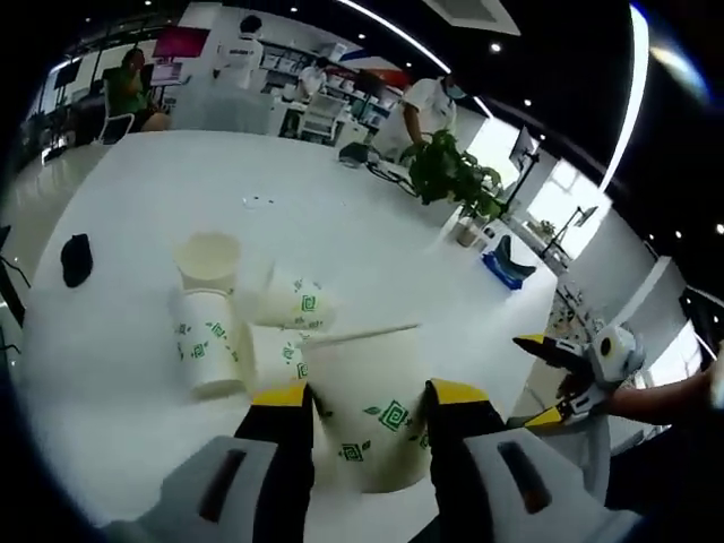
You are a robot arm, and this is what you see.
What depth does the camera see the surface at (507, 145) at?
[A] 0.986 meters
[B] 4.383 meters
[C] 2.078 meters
[B] 4.383 meters
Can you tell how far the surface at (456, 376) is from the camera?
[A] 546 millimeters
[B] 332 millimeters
[B] 332 millimeters
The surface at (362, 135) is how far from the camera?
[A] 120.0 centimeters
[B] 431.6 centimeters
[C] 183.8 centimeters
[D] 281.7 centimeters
[D] 281.7 centimeters
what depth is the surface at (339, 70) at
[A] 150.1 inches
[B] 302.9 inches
[A] 150.1 inches
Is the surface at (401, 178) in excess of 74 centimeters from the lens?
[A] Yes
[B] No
[A] Yes
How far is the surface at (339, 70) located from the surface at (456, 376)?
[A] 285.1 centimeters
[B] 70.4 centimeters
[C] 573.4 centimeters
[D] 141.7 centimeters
[C] 573.4 centimeters
